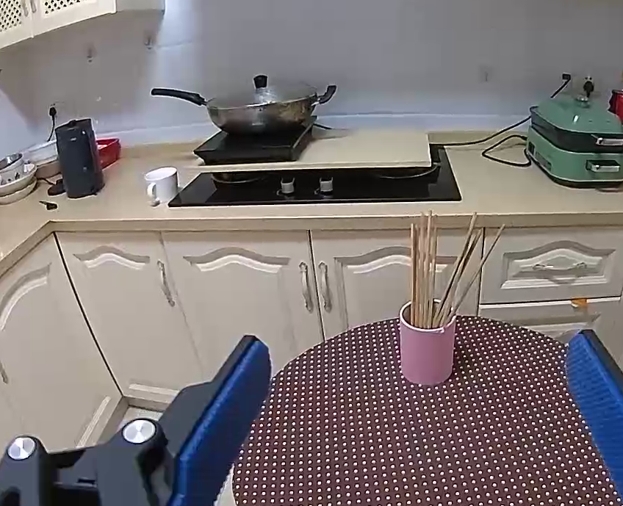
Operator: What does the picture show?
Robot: A gripper with blue pads faces a kitchen, with a pink cup of wooden sticks on a dotted round table and a lidded pan, a white mug and a green appliance on the counter behind.
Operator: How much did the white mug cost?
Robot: Can't tell from the photo.
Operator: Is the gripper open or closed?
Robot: It is open.
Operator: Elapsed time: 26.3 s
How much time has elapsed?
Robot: The elapsed time is 26.3 s.
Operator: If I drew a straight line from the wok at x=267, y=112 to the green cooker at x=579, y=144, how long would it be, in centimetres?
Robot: about 81.1cm
